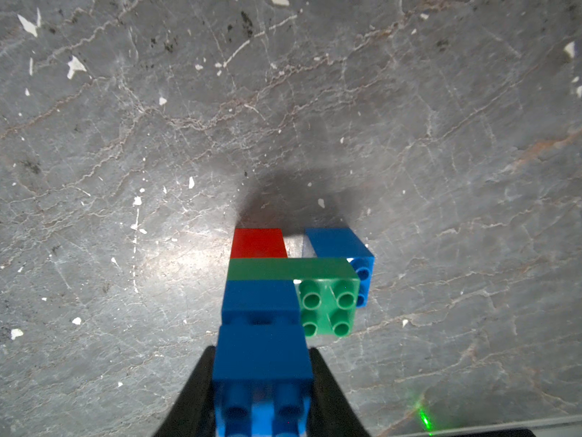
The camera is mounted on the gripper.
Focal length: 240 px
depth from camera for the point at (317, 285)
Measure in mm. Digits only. 116
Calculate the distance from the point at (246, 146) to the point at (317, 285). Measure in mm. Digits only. 85
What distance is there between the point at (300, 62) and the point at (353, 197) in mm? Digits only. 82
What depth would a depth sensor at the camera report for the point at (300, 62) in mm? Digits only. 134
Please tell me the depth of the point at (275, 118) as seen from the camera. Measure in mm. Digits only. 142
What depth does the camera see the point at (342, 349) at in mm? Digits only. 219
